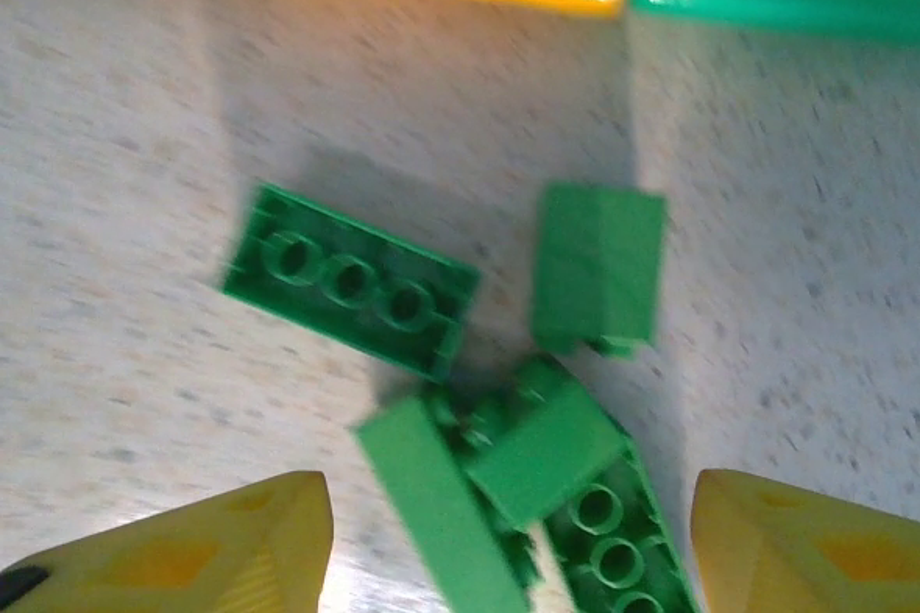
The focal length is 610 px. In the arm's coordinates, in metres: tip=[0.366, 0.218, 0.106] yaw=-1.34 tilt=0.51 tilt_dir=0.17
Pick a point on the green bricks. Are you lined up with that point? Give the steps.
Green bricks: at (346, 281)
Spot straight below the gripper: (503, 440)
Gap right in the picture ≈ -0.041 m
Gap up in the picture ≈ 0.036 m
Picture right, in the arm's axes = (cos(yaw), sin(yaw)) = (cos(-1.34), sin(-1.34)) = (0.229, -0.973)
Picture up, in the arm's axes = (-sin(yaw), cos(yaw)) = (0.973, 0.229)
Move = gap right · picture right + gap up · picture up = -0.041 · (0.229, -0.973) + 0.036 · (0.973, 0.229) = (0.026, 0.048) m
Goal = tip + move = (0.366, 0.218) + (0.026, 0.048) = (0.392, 0.266) m
Length of the move = √(0.026² + 0.048²) = 0.055 m
Lined up (within 0.02 m)? 0.055 ≥ 0.02, so no
